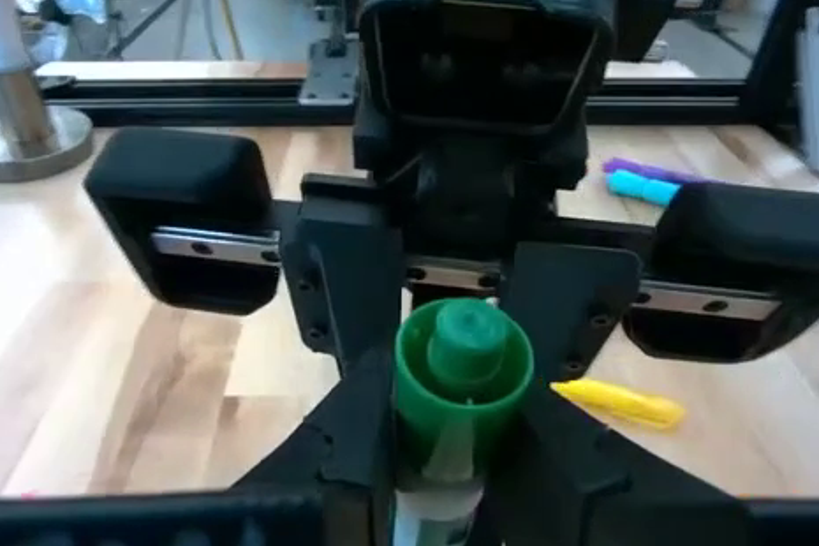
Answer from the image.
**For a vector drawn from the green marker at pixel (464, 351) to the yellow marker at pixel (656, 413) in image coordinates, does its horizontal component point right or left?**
right

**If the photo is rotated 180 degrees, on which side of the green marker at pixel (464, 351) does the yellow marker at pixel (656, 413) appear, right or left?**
left

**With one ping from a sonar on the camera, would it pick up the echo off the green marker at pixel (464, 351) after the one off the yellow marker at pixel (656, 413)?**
no

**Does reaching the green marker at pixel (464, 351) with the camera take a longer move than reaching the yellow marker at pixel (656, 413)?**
no

